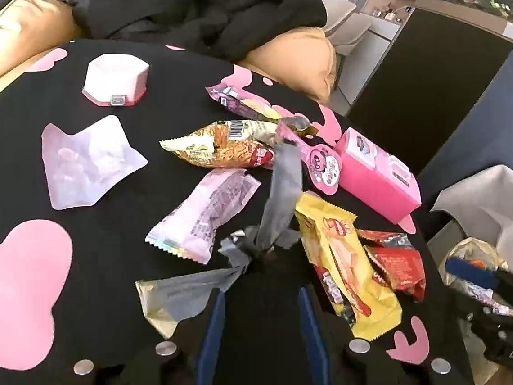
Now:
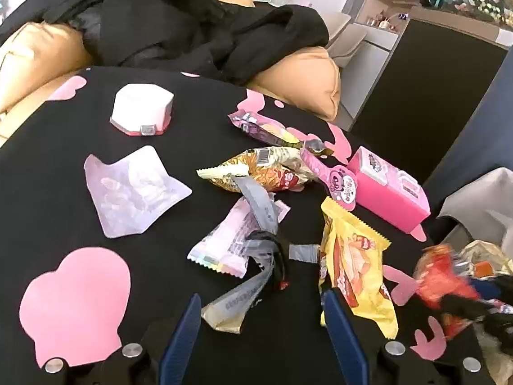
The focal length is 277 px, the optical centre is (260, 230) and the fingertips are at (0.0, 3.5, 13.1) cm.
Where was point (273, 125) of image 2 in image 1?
[256, 101]
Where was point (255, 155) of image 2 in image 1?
[226, 127]
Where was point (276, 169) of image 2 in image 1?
[246, 143]
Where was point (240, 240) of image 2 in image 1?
[205, 221]
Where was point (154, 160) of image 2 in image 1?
[117, 130]
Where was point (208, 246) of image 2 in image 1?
[169, 228]
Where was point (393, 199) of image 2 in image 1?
[380, 185]
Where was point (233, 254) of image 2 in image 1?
[196, 237]
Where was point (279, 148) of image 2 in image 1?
[255, 122]
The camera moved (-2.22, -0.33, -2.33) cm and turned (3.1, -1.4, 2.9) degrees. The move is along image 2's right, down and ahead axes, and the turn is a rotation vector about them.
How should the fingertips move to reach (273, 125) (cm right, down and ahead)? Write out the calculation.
Match in image 1: (256, 101)
Lens distortion: too large to triangulate
Depth by eye: about 33.8 cm
Right of the camera: about 1.7 cm
Down from the camera: about -13.4 cm
Offset = (right, down, depth) - fingertips = (1.7, -13.4, 33.8) - (0.0, 3.5, 13.1) = (1.7, -16.9, 20.7) cm
Would the fingertips close on that exact spot? no
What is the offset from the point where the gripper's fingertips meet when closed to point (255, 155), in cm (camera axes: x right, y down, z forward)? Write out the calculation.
Match in image 1: (226, 127)
Lens distortion: too large to triangulate
Depth by eye: about 25.3 cm
Right of the camera: about -0.5 cm
Down from the camera: about -7.0 cm
Offset = (right, down, depth) - fingertips = (-0.5, -7.0, 25.3) - (0.0, 3.5, 13.1) = (-0.5, -10.5, 12.2) cm
Would the fingertips close on that exact spot? no
